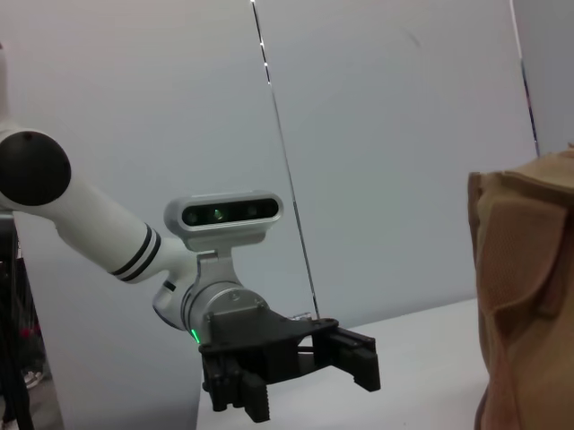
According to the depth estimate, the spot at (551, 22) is 80.4 cm from the camera.
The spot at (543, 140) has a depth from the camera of 87.6 cm.
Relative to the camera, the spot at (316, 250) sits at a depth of 86.8 cm.
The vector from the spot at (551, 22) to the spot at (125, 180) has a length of 67.3 cm.
